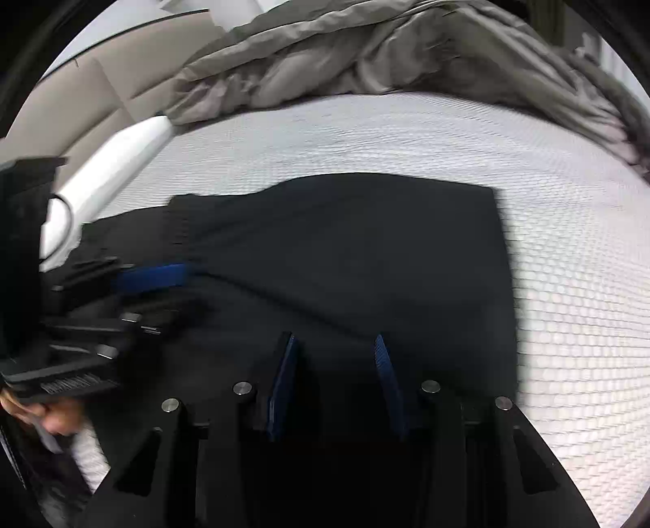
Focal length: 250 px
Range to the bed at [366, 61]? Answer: 37.5 centimetres or so.
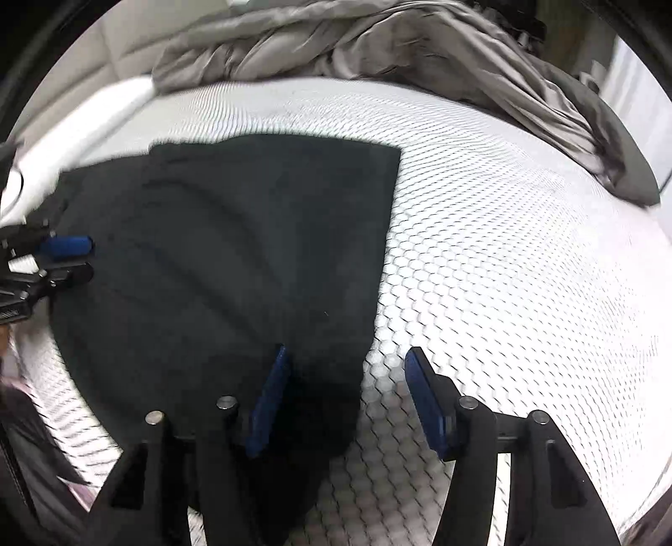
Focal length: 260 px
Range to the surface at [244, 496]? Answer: 4.0 centimetres or so.
